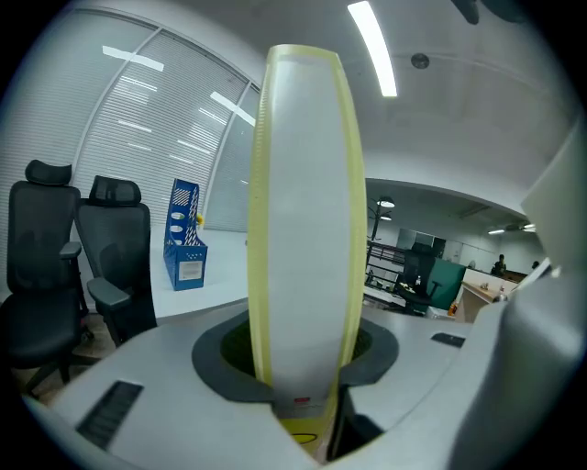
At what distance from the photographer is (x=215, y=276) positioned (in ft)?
1.392

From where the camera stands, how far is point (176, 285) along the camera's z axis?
0.281 meters

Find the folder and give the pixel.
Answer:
(303, 212)

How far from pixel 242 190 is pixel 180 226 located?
99.6cm

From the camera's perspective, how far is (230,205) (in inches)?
51.10

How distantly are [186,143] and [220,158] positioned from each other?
32.6cm

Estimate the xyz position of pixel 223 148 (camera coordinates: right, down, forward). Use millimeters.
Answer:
(-643, -787, 1083)

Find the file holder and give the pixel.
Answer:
(184, 243)

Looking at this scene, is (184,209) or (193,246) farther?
(184,209)

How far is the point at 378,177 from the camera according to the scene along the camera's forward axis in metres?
2.350

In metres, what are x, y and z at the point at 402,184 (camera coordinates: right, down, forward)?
(2.063, -0.932, 2.137)

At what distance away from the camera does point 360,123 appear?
2.425m

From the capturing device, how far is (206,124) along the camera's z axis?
2.919 feet

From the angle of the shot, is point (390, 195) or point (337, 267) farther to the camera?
point (390, 195)

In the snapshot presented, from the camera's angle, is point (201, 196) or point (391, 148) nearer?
point (201, 196)

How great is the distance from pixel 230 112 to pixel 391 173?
2.735m

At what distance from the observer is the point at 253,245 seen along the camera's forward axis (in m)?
0.060

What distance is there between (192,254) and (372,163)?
3.153 m

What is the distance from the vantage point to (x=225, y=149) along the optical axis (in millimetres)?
1101
